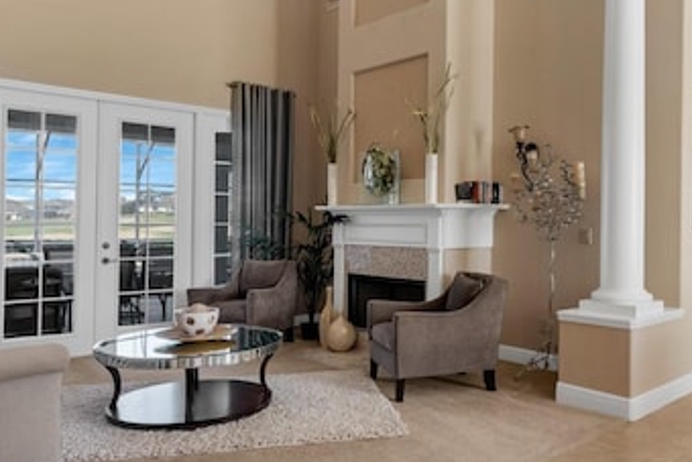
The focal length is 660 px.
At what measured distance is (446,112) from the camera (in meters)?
5.53

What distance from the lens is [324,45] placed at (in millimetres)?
7674

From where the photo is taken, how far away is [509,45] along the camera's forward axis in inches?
224

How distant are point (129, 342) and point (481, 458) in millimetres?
2184

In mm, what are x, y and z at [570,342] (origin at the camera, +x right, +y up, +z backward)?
(1512, -753, -4245)

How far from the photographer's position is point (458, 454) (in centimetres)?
337

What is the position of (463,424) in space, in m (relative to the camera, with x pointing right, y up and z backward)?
(0.71, -1.16, -3.88)

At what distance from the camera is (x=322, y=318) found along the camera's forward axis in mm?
6363

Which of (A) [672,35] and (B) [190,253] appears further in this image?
(B) [190,253]

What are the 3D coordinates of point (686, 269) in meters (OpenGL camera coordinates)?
(2.44, -0.28, -4.42)

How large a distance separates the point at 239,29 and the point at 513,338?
427cm

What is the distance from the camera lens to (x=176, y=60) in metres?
6.72

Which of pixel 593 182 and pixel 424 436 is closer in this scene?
pixel 424 436

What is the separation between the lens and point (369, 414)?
407cm

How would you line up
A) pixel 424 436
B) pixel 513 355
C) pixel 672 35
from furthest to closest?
pixel 513 355 > pixel 672 35 > pixel 424 436

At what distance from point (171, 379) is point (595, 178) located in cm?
359

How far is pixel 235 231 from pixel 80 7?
96.3 inches

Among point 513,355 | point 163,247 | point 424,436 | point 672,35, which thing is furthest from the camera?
point 163,247

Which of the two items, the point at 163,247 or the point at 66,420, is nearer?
the point at 66,420

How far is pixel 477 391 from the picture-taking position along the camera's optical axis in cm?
460

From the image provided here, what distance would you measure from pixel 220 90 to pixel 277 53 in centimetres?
84

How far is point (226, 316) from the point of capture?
623 cm

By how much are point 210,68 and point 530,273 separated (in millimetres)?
3834
